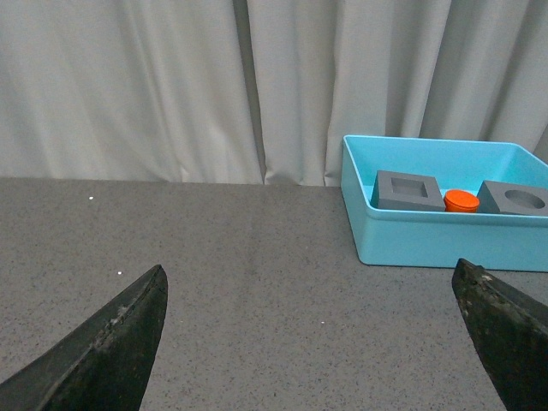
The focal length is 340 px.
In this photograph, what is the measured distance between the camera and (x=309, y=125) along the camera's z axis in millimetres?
620

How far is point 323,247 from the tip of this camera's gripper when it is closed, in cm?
42.7

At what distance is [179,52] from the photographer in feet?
1.792

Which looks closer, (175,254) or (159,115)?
(175,254)

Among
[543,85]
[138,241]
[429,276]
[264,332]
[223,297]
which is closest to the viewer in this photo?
[264,332]

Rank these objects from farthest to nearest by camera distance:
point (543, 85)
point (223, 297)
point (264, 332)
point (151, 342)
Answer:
1. point (543, 85)
2. point (223, 297)
3. point (264, 332)
4. point (151, 342)

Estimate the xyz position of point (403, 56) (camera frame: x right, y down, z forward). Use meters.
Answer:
(0.214, -0.254, 0.557)

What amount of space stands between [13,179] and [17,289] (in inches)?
13.31

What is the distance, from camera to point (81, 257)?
19.15 inches

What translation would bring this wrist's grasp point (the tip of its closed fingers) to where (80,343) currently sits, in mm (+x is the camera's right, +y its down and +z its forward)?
(-49, 8, -35)

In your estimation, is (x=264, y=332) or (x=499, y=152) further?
(x=499, y=152)

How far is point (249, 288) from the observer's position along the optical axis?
448 millimetres

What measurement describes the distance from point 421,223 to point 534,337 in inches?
15.15

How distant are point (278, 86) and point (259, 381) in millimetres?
421

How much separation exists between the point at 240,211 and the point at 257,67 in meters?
0.236

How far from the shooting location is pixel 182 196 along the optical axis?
63.1 centimetres

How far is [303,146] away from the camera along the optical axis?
2.095 feet

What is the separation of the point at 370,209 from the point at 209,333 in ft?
0.802

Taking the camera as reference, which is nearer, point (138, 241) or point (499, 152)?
point (138, 241)

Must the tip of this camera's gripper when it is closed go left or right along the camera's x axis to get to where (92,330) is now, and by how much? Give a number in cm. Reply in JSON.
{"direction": "left", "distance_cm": 4.8}

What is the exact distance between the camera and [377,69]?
542 mm

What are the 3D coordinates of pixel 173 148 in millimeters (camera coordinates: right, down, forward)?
(-187, -116, 640)

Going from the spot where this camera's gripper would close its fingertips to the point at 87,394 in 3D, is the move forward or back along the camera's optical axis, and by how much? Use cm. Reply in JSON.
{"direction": "back", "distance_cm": 3.9}

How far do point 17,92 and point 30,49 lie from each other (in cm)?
8.2

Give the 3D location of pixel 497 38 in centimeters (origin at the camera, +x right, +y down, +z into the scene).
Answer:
(35.6, -27.5, 53.9)

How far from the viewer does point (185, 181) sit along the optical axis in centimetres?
67.4

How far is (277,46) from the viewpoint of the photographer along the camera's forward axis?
0.513 metres
